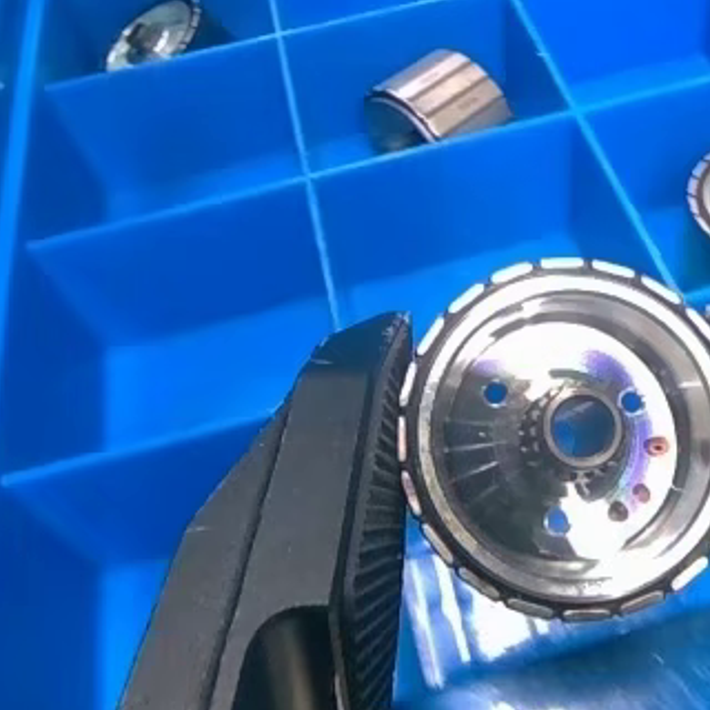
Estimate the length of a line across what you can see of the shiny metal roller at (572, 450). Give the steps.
Real size: about 3.7 cm
Endpoints: (572, 258), (572, 620)
Size in the image = 620 - 258 = 362 px
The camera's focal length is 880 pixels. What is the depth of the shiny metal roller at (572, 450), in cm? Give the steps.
Distance = focal length * real size / size in the image = 880 * 3.7 / 362 = 9.0 cm
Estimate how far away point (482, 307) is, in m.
0.096
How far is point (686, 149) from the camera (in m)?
0.190
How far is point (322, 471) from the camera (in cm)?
7.4
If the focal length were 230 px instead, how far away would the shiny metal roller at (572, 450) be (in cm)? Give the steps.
Distance = focal length * real size / size in the image = 230 * 3.7 / 362 = 2.4 cm
